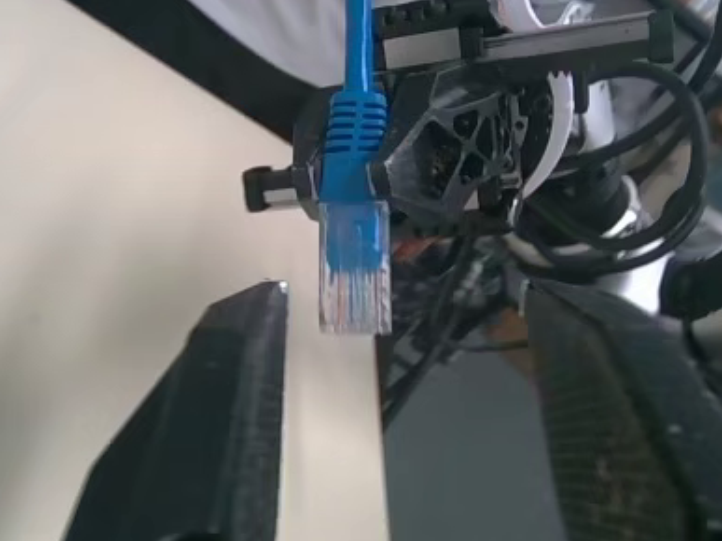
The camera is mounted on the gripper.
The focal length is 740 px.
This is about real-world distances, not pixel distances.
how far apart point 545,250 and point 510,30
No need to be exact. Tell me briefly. Just about 147 millimetres.
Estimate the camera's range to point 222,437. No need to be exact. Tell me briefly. Depth: 67 millimetres.
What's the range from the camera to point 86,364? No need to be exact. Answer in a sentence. The camera is 308 millimetres from point 86,364.
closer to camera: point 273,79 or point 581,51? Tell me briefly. Point 581,51, I think.
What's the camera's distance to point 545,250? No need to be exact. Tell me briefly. Looks like 321 millimetres.
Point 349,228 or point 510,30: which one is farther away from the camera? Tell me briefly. Point 510,30.
